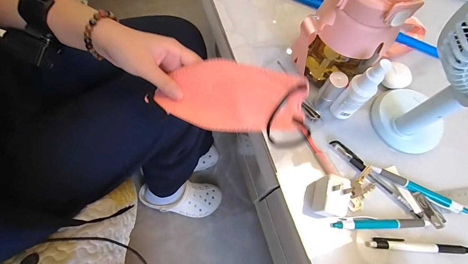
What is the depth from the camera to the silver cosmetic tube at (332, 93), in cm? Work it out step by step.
Opposite edges: (344, 73), (316, 109)
Actual span across the line of sight: about 6.4 cm
Apparent span = sqrt((344 - 316)^2 + (109 - 73)^2) = 46 px
Focal length: about 240 px
Distance from the camera = focal length * actual span / apparent span = 240 * 6.4 / 46 = 33.4 cm
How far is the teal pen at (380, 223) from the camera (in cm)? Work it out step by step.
Opposite edges: (330, 223), (429, 223)
Actual span across the line of sight: about 12.9 cm
Apparent span = 429 - 330 = 99 px
Distance from the camera = focal length * actual span / apparent span = 240 * 12.9 / 99 = 31.3 cm
